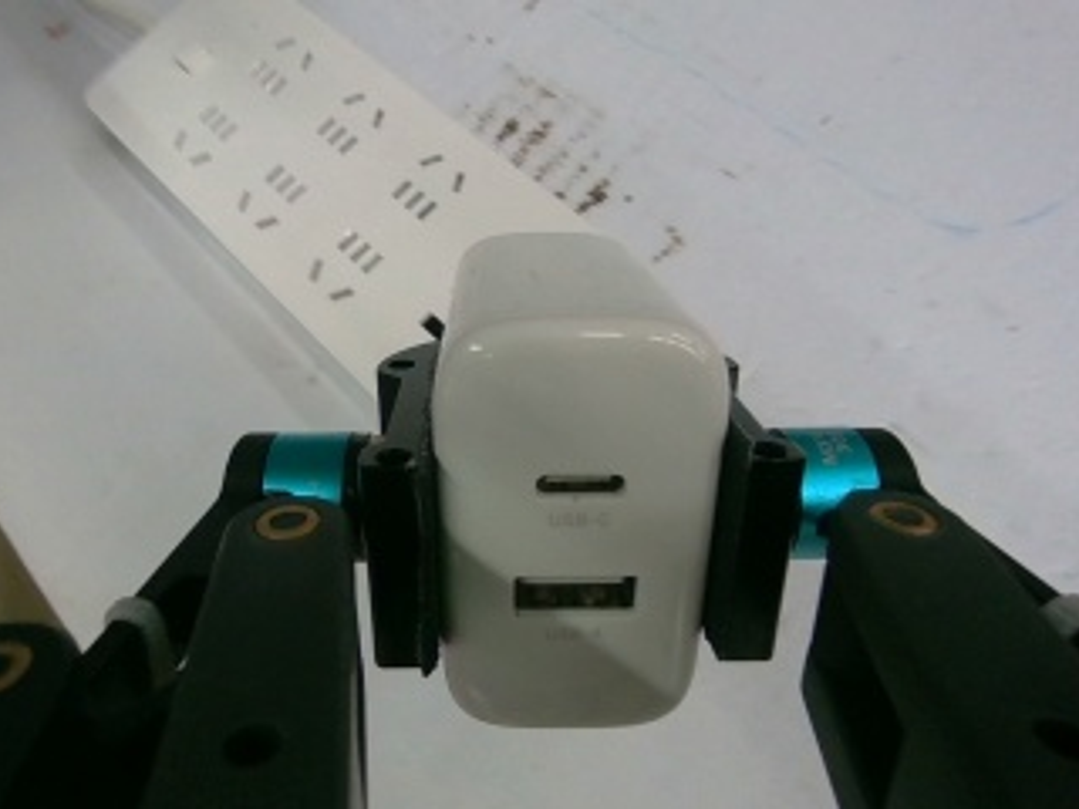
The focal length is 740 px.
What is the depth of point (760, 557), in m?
0.085
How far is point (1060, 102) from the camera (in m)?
0.242
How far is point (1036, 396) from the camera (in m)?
0.215
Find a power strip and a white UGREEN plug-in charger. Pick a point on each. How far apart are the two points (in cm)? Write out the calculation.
Power strip: at (342, 187), depth ~ 25.1 cm
White UGREEN plug-in charger: at (581, 379), depth ~ 8.0 cm
Offset in the image plane ~ 9.2 cm
Depth offset = 25.1 - 8.0 = 17.1 cm
Total distance = sqrt(offset in the image plane**2 + depth offset**2) = sqrt(9.2**2 + 17.1**2) = 19.4 cm
